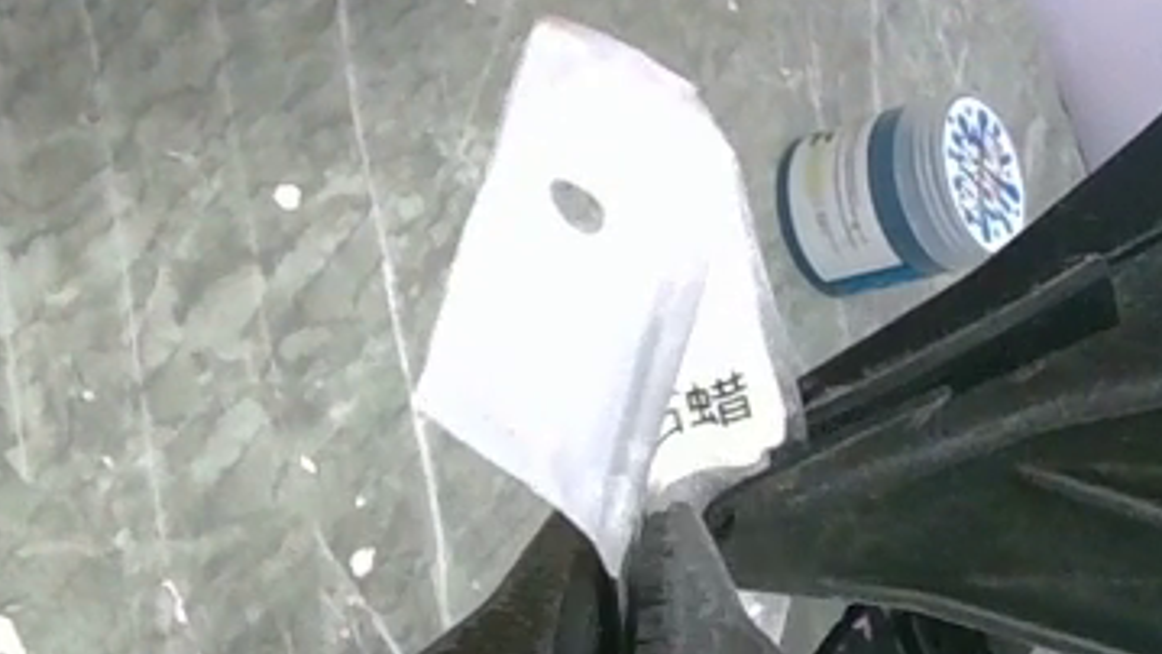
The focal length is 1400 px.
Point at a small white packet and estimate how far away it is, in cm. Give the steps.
Position in the image: (606, 215)
Edge pixels: (513, 475), (666, 68)
Span in the image = √((666 - 513)² + (475 - 68)²) = 435 px
Actual span ≈ 4.3 cm
Depth = focal length · actual span / span in the image = 1400 · 4.3 / 435 = 13.8 cm
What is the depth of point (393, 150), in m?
0.386
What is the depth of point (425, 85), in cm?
40.0
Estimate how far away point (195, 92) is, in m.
0.341
